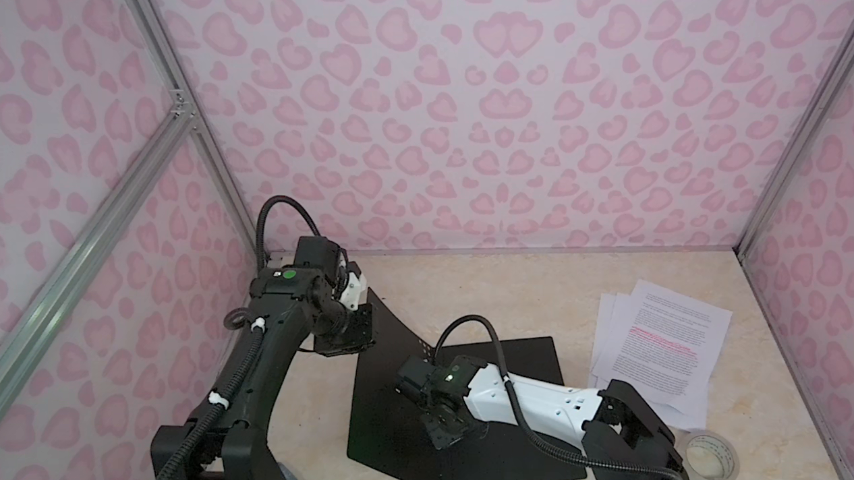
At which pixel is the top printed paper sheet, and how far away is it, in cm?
(673, 342), 106.7 cm
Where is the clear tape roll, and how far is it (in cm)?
(711, 462), 90.3 cm
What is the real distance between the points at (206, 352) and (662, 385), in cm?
93.0
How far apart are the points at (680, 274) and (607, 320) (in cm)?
24.7
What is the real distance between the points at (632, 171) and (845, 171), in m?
0.386
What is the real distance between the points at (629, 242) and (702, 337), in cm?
30.5
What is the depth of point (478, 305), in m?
1.124
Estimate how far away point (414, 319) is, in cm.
111.0
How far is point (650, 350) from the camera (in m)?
1.054
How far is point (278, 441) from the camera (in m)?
0.924
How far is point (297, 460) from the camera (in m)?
0.905
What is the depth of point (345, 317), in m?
0.726
